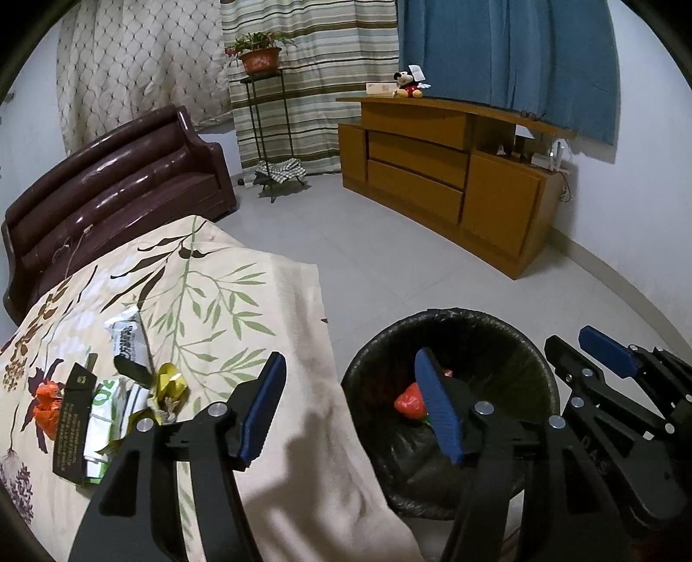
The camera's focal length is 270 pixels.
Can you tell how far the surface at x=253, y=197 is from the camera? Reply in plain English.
Around 1.90 m.

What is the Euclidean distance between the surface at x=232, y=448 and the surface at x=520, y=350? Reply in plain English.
0.32 m or so.

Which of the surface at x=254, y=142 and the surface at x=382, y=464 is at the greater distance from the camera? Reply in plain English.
I think the surface at x=254, y=142.

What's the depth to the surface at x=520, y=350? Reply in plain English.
Looks like 0.27 m.

